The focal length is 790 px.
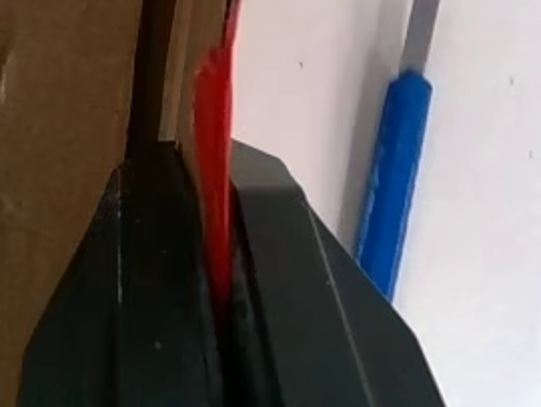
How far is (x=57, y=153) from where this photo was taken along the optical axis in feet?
0.324

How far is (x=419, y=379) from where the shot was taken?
0.066 metres

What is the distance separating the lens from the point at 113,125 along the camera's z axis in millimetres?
101

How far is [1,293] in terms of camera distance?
0.322 feet

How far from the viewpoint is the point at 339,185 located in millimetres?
233

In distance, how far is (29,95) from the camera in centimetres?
9.5

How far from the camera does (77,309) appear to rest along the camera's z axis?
0.210 ft

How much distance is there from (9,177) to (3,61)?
0.048 feet

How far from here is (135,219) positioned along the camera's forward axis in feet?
0.240

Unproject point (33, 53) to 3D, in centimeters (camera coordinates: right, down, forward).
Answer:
(-2.9, -1.8, 9.4)

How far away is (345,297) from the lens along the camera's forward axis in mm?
68

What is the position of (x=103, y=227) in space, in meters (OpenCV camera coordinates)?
(-0.016, 0.002, 0.074)

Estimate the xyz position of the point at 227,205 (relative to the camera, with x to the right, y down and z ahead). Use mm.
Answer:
(-4, 0, 73)
